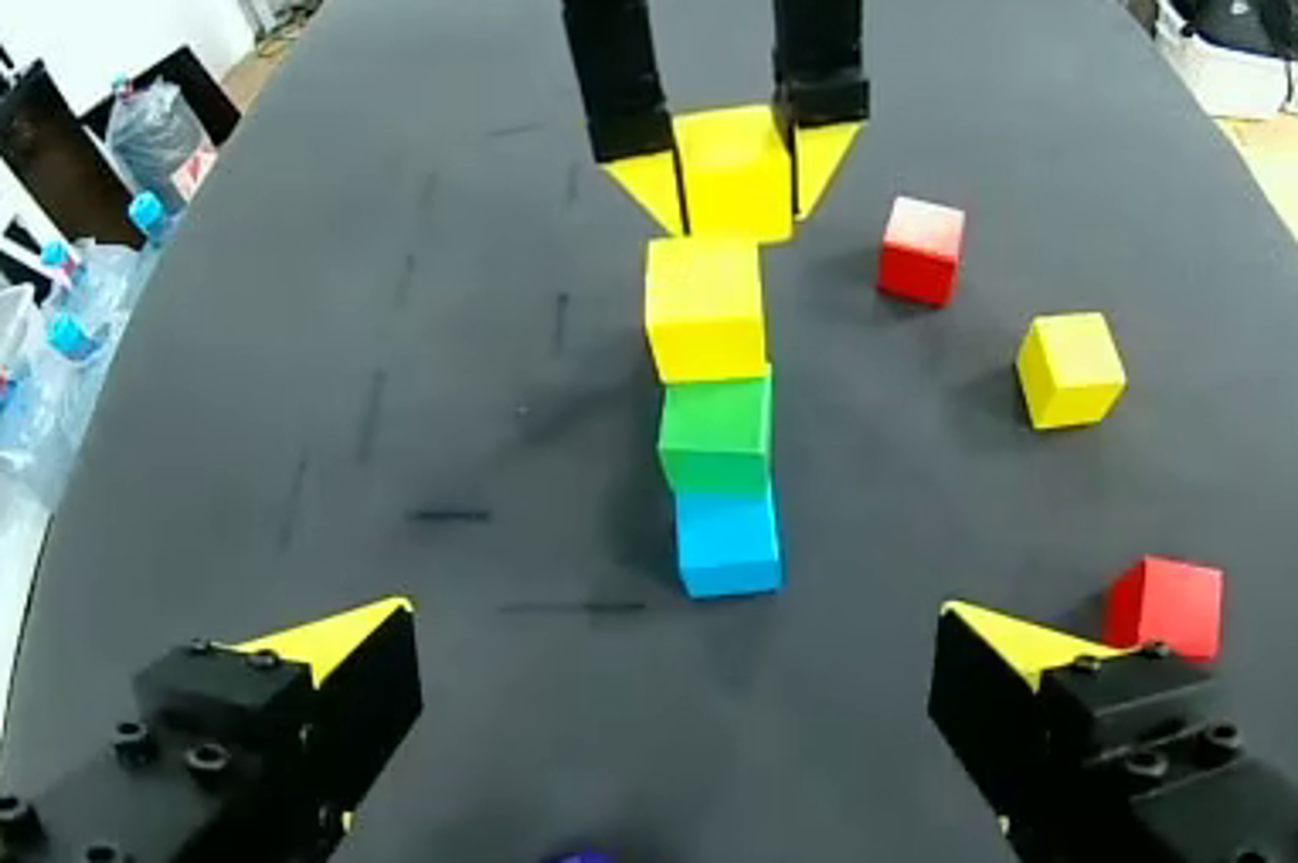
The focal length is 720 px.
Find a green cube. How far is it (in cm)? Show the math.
Pixel: (718, 423)
Endpoints: (715, 382), (715, 494)
Apparent size = 494 - 382 = 112 px
True size ~ 3.3 cm
Distance = focal length * true size / apparent size = 720 * 3.3 / 112 = 21.2 cm
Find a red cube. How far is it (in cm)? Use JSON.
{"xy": [922, 249], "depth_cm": 26.0}
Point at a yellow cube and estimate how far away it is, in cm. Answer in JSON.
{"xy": [1072, 378], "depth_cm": 21.8}
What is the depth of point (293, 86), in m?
0.501
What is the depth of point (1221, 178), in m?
0.301
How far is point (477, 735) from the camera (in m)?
0.207
